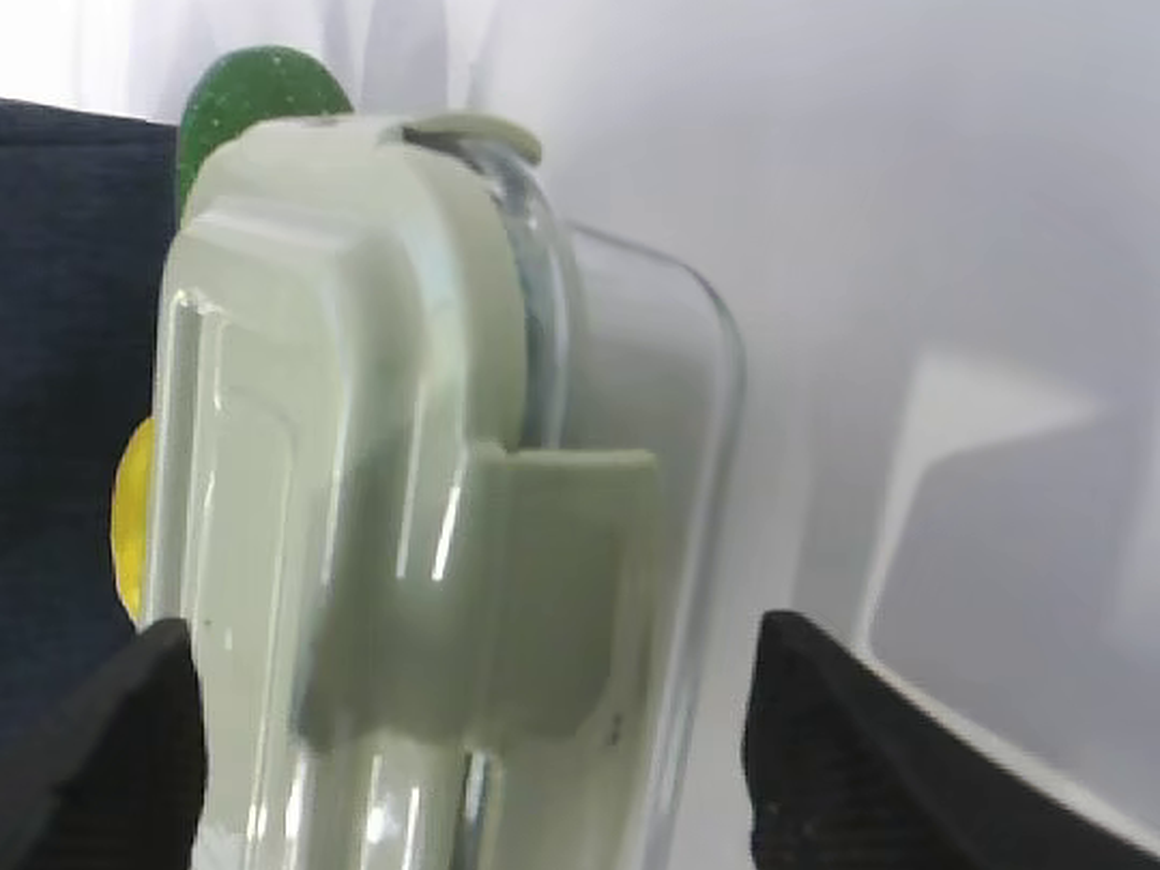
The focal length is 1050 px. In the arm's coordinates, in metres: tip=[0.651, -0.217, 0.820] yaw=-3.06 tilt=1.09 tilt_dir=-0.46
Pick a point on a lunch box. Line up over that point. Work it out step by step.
Lunch box: at (432, 613)
Where the gripper would land: (467, 687)
Offset right in the image ≈ 0.009 m, ignoring height (the point only appears left of the landing spot because of the viewpoint)
Offset up in the image ≈ 0.009 m
Image right, in the arm's axes = (cos(yaw), sin(yaw)) = (cos(-3.06), sin(-3.06)) = (-0.997, -0.082)
Image up, in the arm's axes = (-sin(yaw), cos(yaw)) = (0.082, -0.997)
Move = offset right × image right + offset up × image up = 0.009 × (-0.997, -0.082) + 0.009 × (0.082, -0.997) = (-0.008, -0.010) m
Target = tip + move = (0.651, -0.217) + (-0.008, -0.010) = (0.643, -0.227) m
Length of the move = √((-0.008)² + (-0.010)²) = 0.013 m
Lined up before moving (within 0.02 m)? 0.013 < 0.02, so yes
